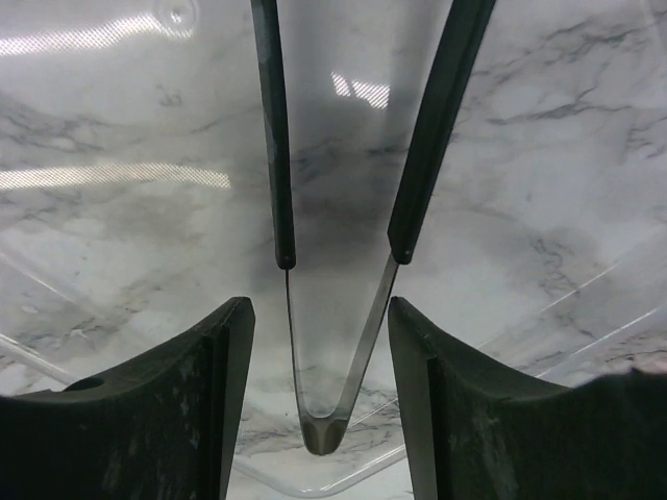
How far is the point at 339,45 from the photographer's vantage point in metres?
0.12

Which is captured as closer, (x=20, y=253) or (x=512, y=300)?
(x=20, y=253)

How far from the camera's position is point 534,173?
143 millimetres

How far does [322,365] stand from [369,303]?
0.129 ft

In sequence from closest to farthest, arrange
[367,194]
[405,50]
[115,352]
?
1. [405,50]
2. [367,194]
3. [115,352]

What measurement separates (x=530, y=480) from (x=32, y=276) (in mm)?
168

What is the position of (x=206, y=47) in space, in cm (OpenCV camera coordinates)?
(-3.6, -5.8, 11.4)

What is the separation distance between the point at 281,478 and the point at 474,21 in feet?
0.77

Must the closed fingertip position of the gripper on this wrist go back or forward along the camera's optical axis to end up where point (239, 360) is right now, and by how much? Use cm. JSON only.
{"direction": "back", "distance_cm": 2.5}

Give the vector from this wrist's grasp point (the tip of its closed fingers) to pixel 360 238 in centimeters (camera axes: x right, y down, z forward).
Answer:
(1.4, -2.5, 0.1)

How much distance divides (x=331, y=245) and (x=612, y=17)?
4.37 inches

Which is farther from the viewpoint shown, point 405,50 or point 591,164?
point 591,164

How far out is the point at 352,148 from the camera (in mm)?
133

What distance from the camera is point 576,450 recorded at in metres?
0.04

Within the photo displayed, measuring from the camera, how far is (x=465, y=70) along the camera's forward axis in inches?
4.66

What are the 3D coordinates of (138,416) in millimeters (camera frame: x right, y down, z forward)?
(-31, 25, 63)

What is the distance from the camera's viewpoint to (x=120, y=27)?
0.359 ft

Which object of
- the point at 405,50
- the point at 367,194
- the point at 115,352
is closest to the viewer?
the point at 405,50

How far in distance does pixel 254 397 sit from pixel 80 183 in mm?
117

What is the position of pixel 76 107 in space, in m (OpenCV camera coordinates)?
(-0.077, -0.043, 0.119)

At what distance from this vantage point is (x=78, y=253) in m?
0.14

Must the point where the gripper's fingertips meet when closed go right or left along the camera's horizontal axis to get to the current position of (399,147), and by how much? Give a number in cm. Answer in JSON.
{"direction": "right", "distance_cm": 2.6}

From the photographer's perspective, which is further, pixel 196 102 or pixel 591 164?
pixel 591 164

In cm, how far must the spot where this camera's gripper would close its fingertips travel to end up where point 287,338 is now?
3.3

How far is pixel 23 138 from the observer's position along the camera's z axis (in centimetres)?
12.2

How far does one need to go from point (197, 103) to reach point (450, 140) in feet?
0.26

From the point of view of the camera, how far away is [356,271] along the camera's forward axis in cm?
15.8
